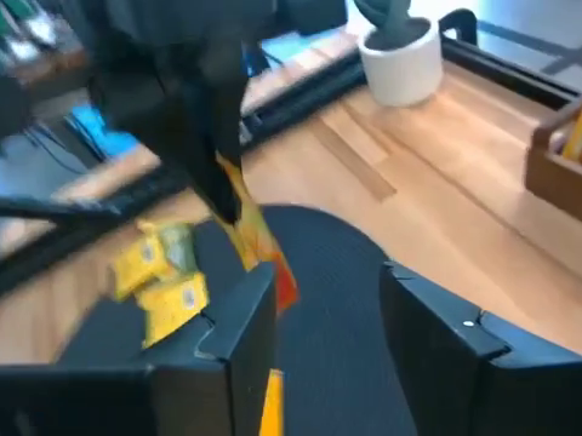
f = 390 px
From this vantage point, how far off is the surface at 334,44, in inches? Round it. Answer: About 26 inches from the camera.
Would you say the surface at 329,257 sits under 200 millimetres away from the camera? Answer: no
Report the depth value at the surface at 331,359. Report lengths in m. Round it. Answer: 0.32 metres.
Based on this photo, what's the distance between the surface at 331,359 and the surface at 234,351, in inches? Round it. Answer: ~11 inches
